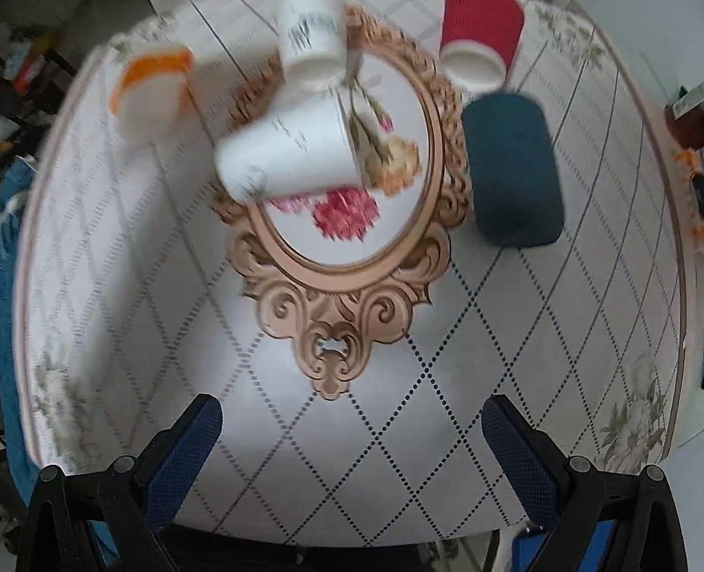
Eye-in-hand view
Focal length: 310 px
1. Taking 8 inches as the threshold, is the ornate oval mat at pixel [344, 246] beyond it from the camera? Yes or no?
Yes.
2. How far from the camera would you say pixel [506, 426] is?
Pixel [506, 426] lies at roughly 3.4 inches from the camera.
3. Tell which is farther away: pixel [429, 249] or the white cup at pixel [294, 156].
Comparing the white cup at pixel [294, 156] and pixel [429, 249], the more distant object is pixel [429, 249].
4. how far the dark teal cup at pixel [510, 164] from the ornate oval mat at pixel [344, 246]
distance from the dark teal cup at pixel [510, 164] to the ornate oval mat at pixel [344, 246] is roughly 6.3 inches
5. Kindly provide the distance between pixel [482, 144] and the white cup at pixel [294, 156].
Going straight from pixel [482, 144] to the white cup at pixel [294, 156] covers 6.0 inches.
